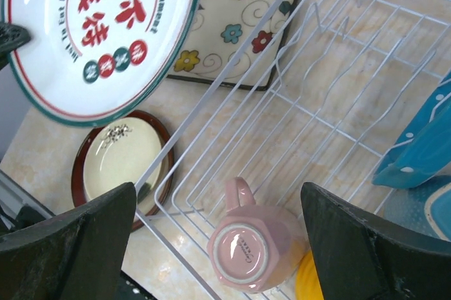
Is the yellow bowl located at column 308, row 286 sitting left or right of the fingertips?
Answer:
right
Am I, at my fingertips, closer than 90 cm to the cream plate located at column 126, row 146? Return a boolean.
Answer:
true
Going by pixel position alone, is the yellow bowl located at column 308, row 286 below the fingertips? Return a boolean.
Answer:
true
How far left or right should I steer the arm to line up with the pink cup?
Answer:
right: 2.9 cm
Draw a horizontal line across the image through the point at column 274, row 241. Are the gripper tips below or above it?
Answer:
above
